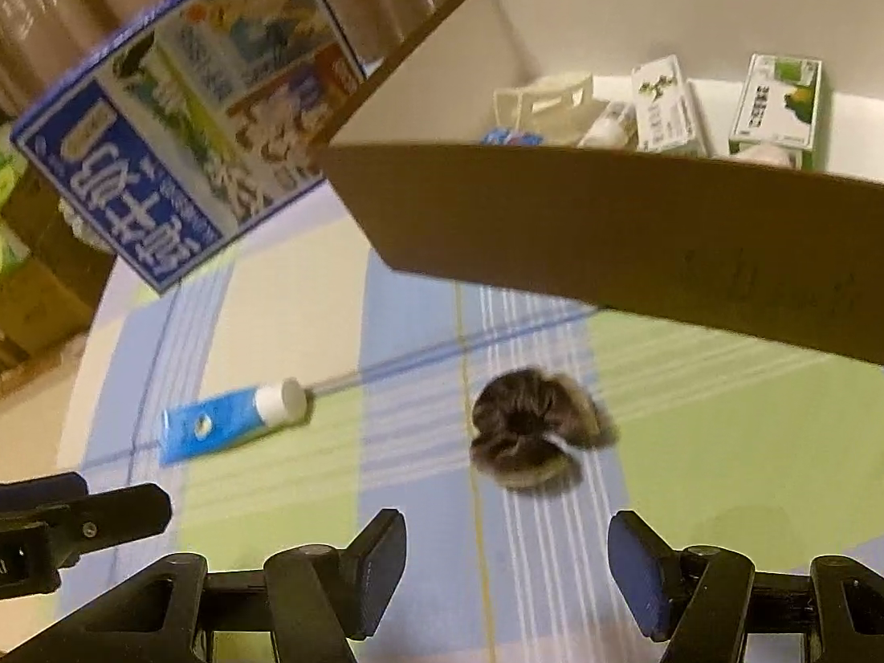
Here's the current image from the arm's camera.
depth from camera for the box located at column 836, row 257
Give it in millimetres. 228
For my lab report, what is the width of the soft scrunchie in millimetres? 62
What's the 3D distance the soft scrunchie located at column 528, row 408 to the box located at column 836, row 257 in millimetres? 160
